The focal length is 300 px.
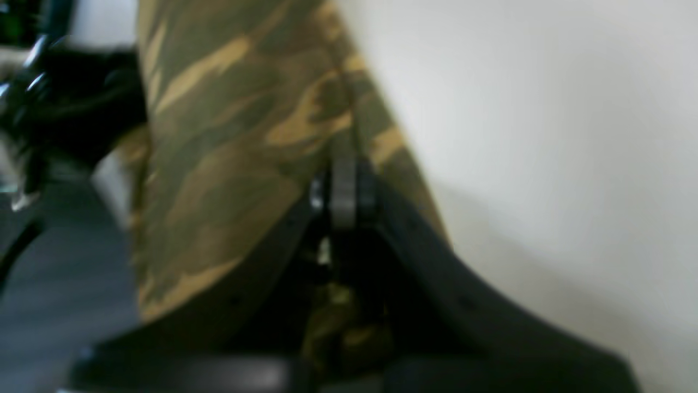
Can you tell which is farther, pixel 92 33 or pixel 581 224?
pixel 92 33

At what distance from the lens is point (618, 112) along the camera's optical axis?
8.4 cm

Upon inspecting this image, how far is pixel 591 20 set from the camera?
8.6 centimetres

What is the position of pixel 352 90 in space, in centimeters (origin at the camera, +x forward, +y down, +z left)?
(14.3, -5.1, -0.1)

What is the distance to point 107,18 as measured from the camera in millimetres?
372

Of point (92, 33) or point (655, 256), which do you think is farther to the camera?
point (92, 33)

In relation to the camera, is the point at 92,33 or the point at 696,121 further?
the point at 92,33

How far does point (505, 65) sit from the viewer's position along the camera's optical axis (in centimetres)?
10.1

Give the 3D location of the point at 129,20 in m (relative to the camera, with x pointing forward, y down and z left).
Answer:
(0.323, -0.193, 0.241)

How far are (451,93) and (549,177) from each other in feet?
0.15

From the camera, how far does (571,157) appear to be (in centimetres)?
9.1

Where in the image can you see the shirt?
(229,109)

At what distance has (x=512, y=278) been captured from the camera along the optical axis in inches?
4.10

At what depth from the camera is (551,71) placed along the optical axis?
0.305 ft

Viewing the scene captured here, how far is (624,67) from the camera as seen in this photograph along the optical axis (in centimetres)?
8.3

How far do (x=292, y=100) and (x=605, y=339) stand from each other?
0.511ft

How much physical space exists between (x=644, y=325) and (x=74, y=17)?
29.37 inches
